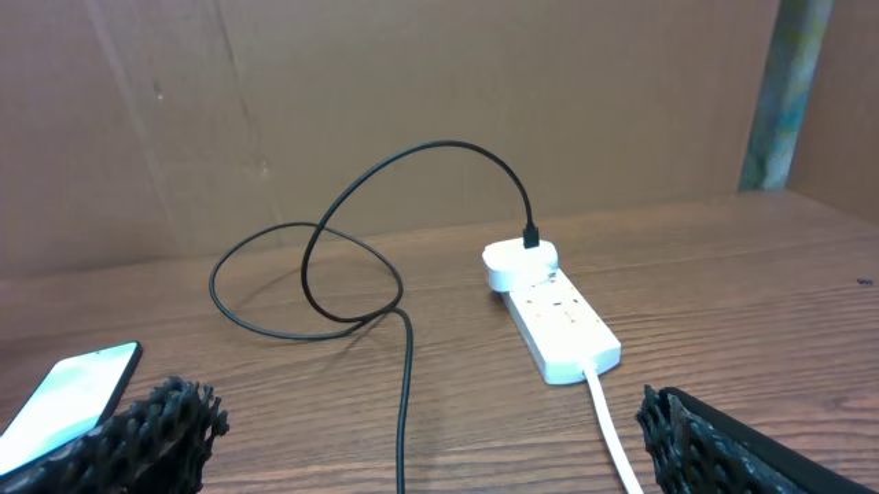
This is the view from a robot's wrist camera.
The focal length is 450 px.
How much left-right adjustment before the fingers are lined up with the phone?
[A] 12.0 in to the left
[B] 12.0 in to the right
A
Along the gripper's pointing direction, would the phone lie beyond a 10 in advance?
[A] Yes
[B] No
B
